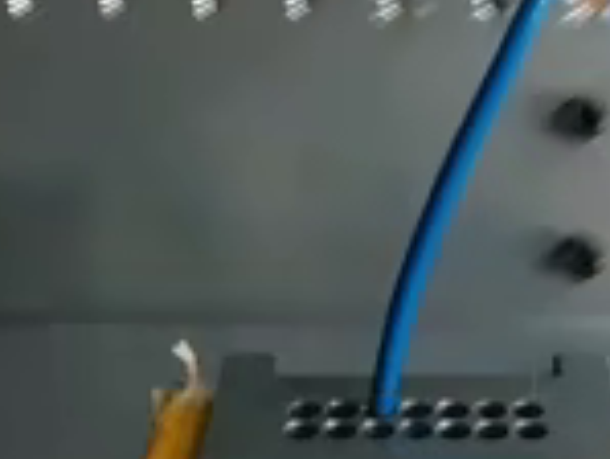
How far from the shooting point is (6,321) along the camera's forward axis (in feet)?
0.92

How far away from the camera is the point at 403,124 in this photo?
263mm

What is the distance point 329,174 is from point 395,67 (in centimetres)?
2.7

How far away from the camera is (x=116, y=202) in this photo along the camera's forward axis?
0.896ft

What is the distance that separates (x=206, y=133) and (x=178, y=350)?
0.05 meters

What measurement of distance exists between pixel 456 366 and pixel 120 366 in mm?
74

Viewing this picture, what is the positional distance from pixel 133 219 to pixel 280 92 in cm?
4.3

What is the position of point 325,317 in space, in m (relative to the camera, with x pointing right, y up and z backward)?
(0.004, -0.019, -0.269)

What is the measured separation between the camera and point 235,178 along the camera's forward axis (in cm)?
26.9

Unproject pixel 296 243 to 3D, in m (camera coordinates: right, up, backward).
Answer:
(-0.002, -0.003, -0.268)

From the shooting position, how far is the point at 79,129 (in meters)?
0.27

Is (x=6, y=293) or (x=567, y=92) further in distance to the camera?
(x=6, y=293)

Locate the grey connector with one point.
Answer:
(419, 452)

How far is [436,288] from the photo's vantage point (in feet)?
0.87

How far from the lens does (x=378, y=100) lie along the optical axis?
0.26 m

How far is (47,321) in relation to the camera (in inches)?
10.94

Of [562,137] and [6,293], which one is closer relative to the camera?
[562,137]
